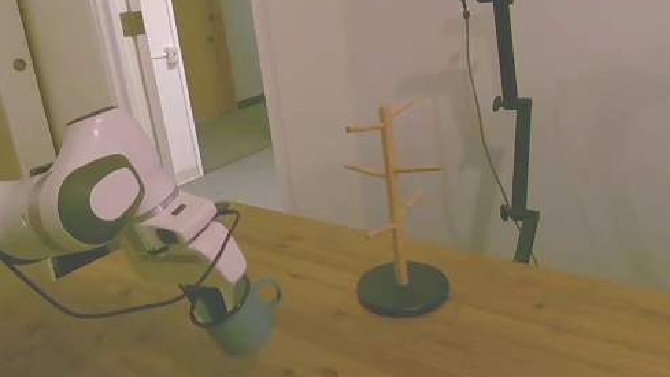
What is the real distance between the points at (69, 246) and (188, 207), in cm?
14.4
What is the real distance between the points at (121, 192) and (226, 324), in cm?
27.7
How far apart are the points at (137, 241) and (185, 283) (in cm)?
10.4
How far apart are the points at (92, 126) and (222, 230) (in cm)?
19.5
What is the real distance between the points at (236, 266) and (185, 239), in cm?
7.5
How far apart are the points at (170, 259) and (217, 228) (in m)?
0.094
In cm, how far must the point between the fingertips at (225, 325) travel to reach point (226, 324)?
0.9
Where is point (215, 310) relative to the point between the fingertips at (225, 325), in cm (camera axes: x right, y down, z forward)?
-0.9, -3.0, -2.6
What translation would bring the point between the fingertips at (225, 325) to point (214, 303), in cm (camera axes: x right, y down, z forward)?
-1.1, -4.0, -2.9
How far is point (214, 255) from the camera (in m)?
0.638
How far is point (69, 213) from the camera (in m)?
0.543
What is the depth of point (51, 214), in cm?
54.6
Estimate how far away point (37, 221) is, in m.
0.557
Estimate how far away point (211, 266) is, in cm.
65.2
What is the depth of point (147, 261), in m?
0.735
